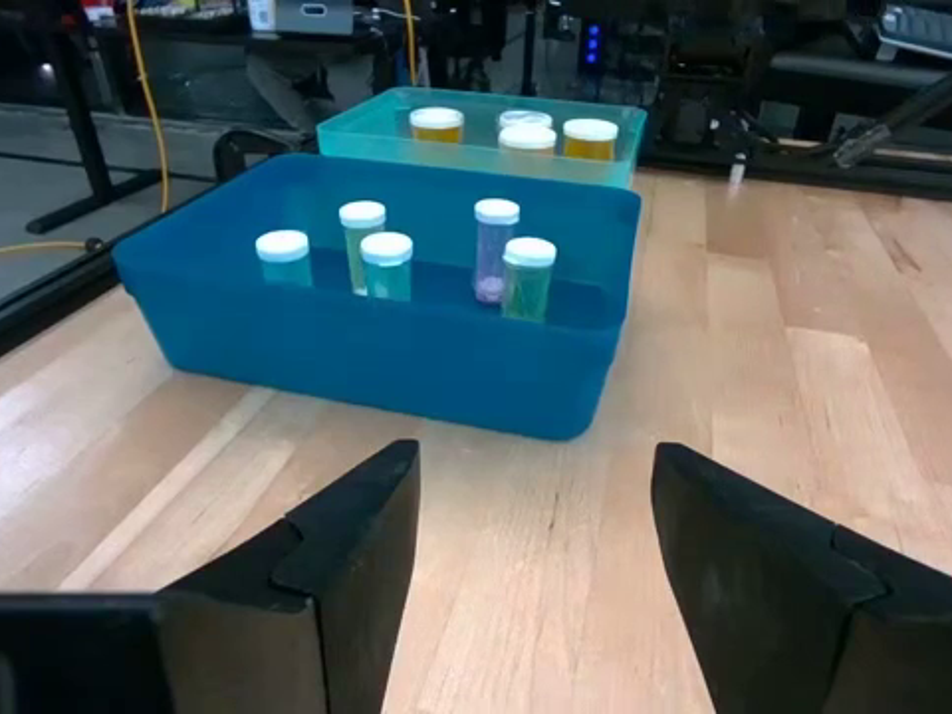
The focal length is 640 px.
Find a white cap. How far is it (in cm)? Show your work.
Position in the image: (282, 246)
Edge pixels: (256, 246), (308, 246)
Apparent size = 308 - 256 = 52 px
Real size ≈ 2.7 cm
Distance from the camera = focal length * real size / apparent size = 640 * 2.7 / 52 = 33.2 cm
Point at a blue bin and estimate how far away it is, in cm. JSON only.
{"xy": [427, 357], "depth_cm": 30.0}
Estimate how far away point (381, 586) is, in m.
0.08
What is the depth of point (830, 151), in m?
0.64
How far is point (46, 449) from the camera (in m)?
0.30
